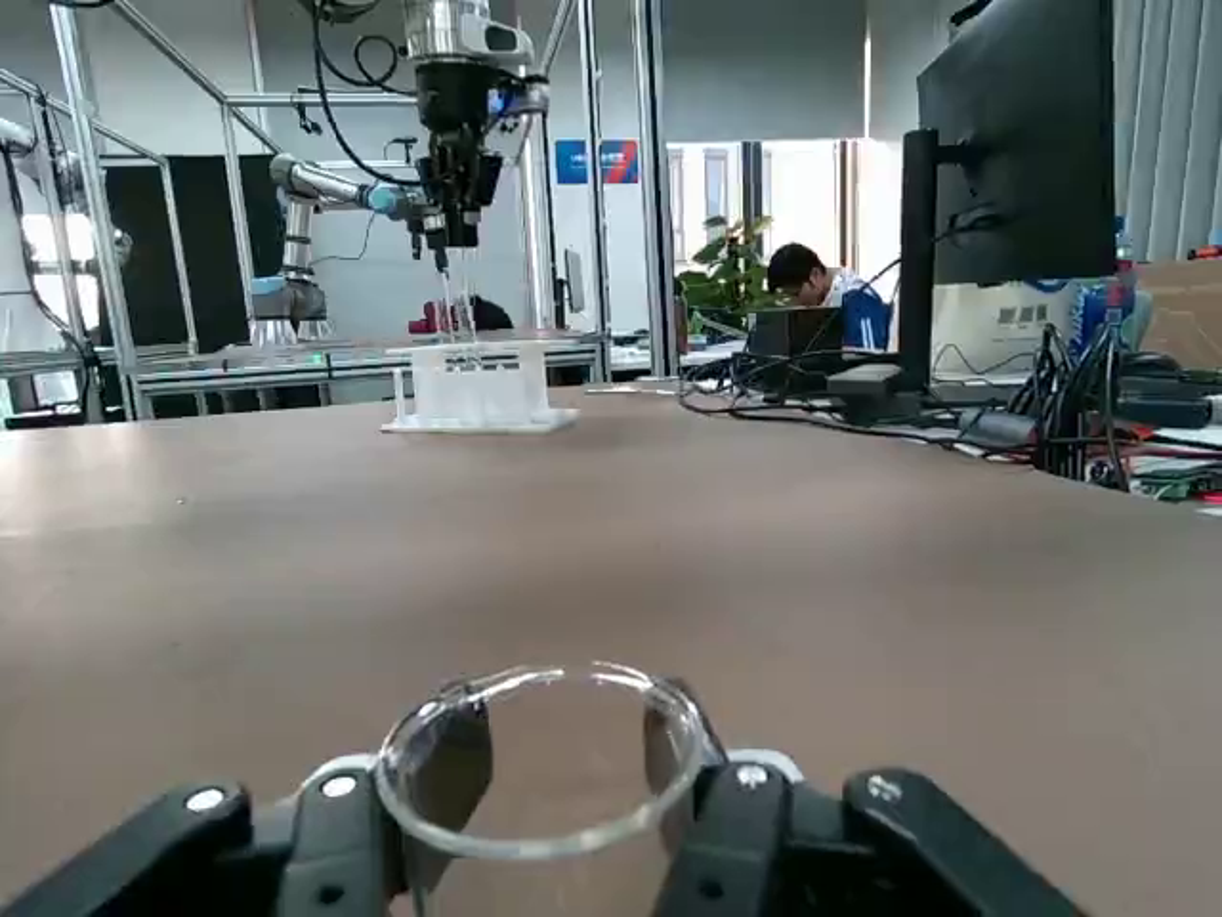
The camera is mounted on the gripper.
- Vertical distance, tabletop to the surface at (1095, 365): 7 cm
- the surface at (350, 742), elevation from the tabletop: 0 cm
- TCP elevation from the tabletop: 4 cm
